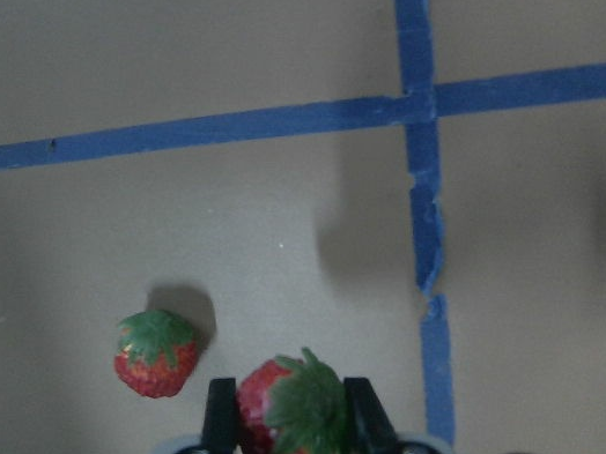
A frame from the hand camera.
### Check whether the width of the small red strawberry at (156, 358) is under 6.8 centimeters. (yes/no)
Yes

